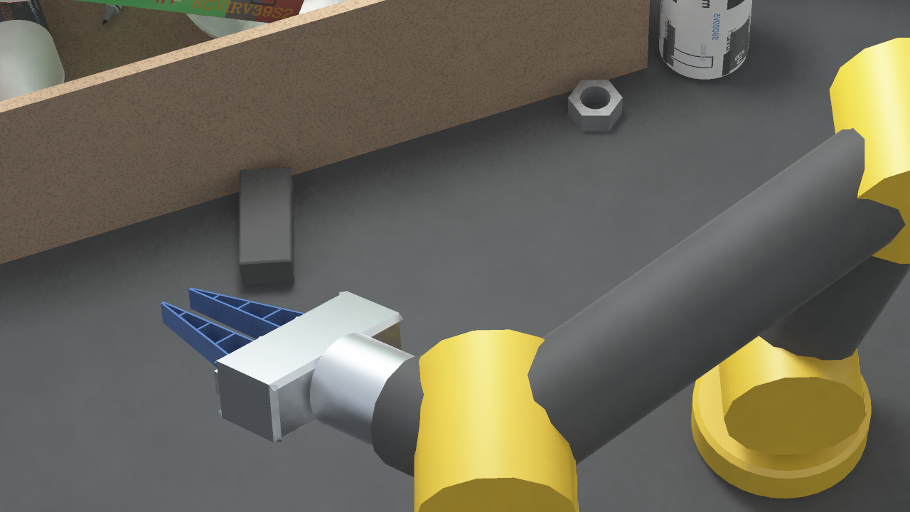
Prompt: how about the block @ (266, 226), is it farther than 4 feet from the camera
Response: Yes

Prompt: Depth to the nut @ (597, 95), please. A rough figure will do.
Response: 7 feet

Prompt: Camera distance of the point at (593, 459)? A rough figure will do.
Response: 6 feet

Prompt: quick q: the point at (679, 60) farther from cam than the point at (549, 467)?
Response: Yes

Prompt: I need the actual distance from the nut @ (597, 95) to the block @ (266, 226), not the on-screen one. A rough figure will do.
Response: 1 foot

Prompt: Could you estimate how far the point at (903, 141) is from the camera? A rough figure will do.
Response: 5 feet

